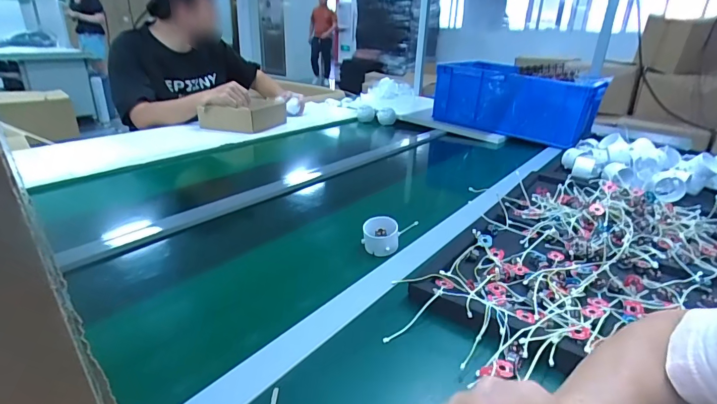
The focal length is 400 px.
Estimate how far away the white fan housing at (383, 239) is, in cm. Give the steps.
Endpoints: (380, 215), (380, 257)
Actual size ≈ 6.0 cm
Size in the image = 257 - 215 = 42 px
Distance = focal length * actual size / size in the image = 400 * 6.0 / 42 = 57.1 cm
